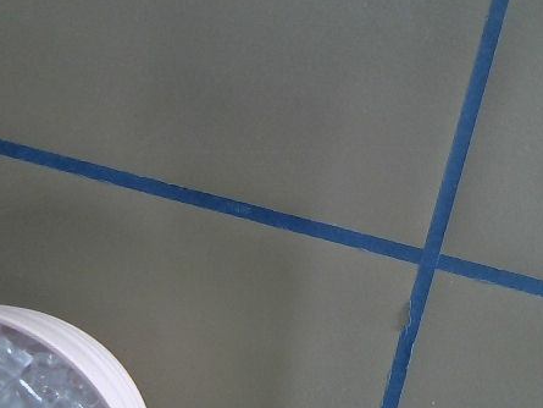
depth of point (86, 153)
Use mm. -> About 376 mm.
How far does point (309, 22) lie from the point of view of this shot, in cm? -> Looks like 35.2 cm.
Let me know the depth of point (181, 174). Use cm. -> Around 36.7 cm.
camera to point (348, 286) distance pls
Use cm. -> Roughly 35.5 cm.
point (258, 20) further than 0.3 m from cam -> yes
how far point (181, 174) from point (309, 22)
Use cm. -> About 12.5 cm, straight-line.
